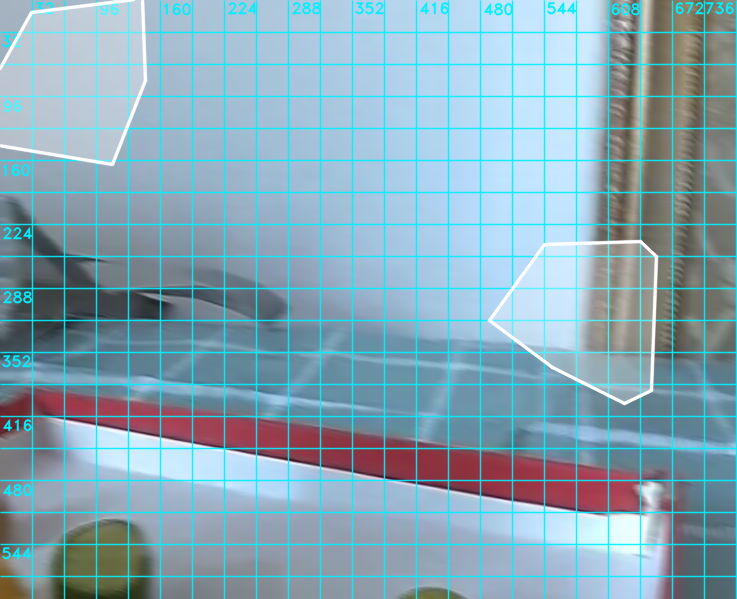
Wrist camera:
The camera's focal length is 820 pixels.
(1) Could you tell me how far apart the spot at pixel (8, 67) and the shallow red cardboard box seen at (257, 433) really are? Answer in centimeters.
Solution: ~68.4 centimetres
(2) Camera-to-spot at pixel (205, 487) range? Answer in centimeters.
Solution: ~37.2 centimetres
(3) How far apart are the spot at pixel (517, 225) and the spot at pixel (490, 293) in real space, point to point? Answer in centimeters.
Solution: ~7.1 centimetres
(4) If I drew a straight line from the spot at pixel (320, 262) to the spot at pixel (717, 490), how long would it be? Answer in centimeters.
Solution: ~50.7 centimetres
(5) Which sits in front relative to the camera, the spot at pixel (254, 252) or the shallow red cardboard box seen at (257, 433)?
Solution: The shallow red cardboard box seen at (257, 433)
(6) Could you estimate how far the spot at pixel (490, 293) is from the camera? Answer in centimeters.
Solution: ~79.6 centimetres
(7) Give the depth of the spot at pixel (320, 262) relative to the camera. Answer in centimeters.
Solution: ~82.3 centimetres
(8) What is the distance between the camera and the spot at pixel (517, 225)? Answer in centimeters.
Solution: ~77.9 centimetres
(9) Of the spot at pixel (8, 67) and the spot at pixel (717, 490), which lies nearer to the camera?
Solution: The spot at pixel (717, 490)
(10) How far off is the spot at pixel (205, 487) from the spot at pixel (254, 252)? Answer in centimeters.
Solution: ~48.4 centimetres
